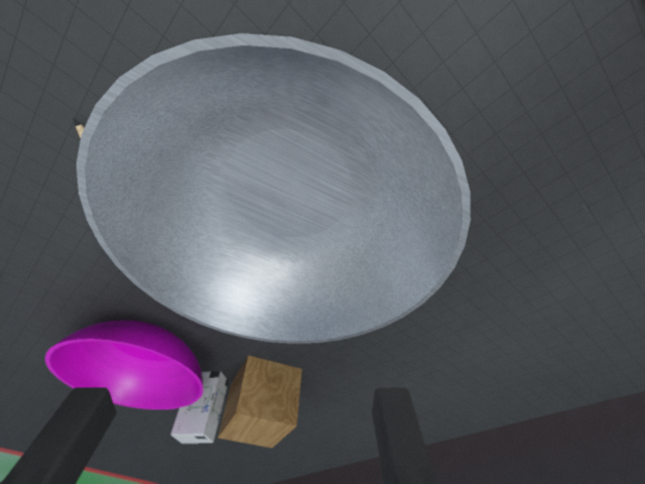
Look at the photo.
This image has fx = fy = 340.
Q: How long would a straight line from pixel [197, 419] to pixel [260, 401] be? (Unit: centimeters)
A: 6.6
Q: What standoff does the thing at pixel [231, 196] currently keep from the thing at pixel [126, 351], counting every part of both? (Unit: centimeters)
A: 7.4
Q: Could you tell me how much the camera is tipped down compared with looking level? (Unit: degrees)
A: 47
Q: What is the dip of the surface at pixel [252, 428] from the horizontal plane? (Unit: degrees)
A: 0
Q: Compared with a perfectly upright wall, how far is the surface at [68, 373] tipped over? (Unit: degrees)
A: 20
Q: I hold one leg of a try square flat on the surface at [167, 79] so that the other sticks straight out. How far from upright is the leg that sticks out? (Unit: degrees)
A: 62
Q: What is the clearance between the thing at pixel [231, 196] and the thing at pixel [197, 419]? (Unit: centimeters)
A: 15.3
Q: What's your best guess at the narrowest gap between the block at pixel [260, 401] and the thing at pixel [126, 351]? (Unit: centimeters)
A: 2.9
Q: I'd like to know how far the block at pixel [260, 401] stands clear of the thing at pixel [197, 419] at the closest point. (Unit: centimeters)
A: 0.4
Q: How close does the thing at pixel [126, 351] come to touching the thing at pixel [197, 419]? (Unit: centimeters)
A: 0.4
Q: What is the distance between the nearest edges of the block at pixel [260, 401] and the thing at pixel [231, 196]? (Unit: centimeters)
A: 11.3
